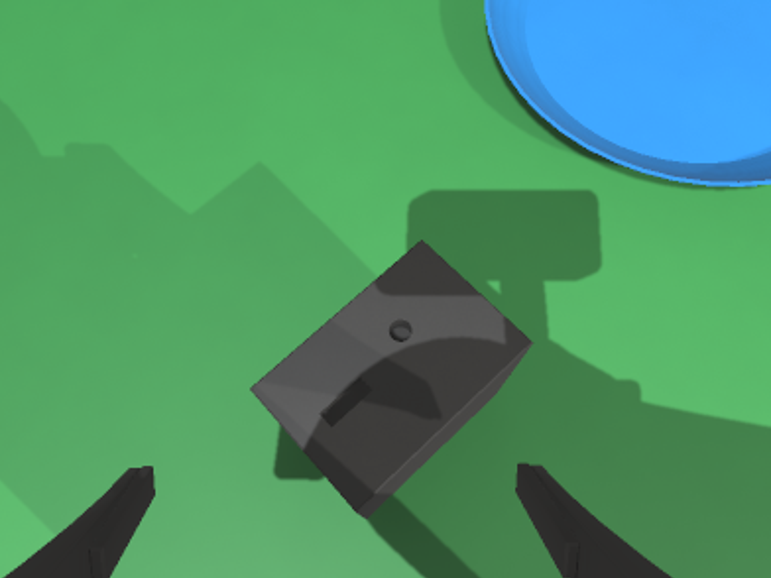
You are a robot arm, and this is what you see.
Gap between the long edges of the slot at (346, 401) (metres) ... 0.005
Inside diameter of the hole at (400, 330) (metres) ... 0.006
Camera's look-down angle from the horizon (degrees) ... 68
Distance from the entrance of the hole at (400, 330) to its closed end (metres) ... 0.006
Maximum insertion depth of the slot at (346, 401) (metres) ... 0.003
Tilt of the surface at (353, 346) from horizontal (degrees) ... 0
